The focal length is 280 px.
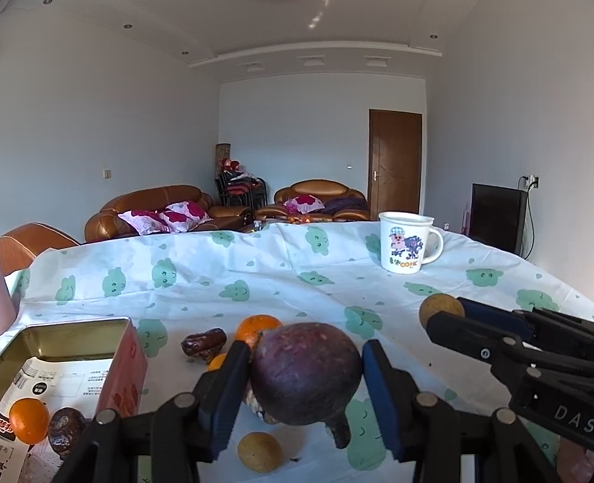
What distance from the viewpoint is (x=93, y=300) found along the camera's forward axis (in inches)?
13.57

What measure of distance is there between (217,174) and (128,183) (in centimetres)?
195.2

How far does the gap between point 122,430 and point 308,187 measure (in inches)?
165.71

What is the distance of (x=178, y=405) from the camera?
0.222 ft

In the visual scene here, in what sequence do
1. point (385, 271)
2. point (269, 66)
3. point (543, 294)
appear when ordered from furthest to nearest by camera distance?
1. point (269, 66)
2. point (385, 271)
3. point (543, 294)

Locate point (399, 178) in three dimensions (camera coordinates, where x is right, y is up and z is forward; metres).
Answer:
(1.672, 1.077, 4.285)

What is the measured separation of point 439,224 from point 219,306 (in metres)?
3.947

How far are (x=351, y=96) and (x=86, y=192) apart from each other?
13.223 ft

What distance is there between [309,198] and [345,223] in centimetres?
329.1

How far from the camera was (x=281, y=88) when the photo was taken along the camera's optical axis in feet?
14.130

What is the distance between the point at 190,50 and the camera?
3045 millimetres

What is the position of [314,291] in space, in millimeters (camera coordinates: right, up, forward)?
(24, -66, 361)

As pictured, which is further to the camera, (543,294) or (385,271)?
(385,271)

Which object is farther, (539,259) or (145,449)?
(539,259)

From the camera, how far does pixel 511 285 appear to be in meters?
0.326

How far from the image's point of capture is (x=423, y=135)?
4.060 meters

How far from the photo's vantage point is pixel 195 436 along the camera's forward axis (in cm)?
6.0

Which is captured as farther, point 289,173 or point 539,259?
point 289,173

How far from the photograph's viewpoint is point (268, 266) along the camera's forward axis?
47.4 cm

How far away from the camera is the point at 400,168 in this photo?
4255mm

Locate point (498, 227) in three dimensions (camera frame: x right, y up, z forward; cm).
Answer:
(132.1, 13.5, 148.6)

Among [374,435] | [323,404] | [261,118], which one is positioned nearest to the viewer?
[323,404]

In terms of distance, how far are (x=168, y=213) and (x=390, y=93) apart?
12.597 feet
